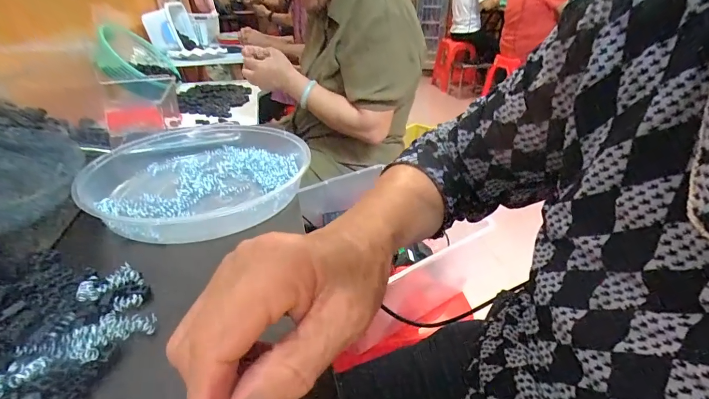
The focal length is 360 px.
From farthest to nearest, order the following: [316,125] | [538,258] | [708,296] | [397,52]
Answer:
[316,125], [397,52], [538,258], [708,296]

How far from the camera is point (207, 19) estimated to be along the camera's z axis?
180.1cm

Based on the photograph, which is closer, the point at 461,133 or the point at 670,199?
the point at 670,199

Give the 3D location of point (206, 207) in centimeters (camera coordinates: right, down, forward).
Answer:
(-15.6, 0.8, 38.0)

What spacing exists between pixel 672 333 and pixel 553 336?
74 millimetres

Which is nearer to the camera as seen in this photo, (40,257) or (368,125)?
(40,257)

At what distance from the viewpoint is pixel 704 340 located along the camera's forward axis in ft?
0.49

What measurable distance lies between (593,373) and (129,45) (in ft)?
4.76

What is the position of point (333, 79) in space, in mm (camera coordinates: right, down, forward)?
(-48, -276, 833)

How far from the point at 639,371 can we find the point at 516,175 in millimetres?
156

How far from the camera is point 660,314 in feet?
0.54

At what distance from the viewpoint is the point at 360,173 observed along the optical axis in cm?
75.2

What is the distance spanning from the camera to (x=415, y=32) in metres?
0.81

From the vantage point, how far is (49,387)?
0.20m

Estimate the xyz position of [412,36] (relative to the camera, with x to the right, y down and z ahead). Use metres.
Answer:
(0.130, -0.367, 0.816)

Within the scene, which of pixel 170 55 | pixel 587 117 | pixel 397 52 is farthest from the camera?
pixel 170 55

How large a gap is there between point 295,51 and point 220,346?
1.59 meters

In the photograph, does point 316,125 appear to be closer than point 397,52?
No

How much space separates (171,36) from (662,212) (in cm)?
179.0

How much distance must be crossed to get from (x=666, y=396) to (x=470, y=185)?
191 millimetres

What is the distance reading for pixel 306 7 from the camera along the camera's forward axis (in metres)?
0.88

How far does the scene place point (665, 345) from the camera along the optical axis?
160mm

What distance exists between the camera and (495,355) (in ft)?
0.95
